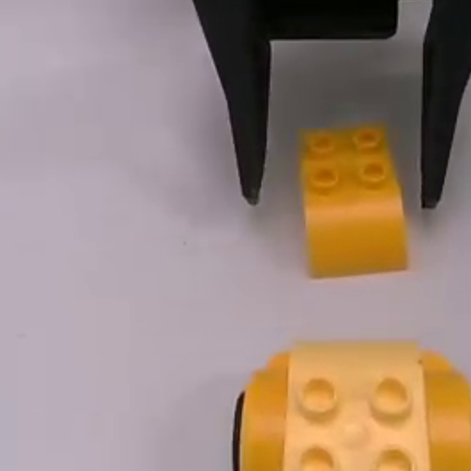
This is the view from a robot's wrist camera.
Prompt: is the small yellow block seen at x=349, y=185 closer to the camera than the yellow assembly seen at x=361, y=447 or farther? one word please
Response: farther

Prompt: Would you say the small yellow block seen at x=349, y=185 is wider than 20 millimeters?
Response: yes

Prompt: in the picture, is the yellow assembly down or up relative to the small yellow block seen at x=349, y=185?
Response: down

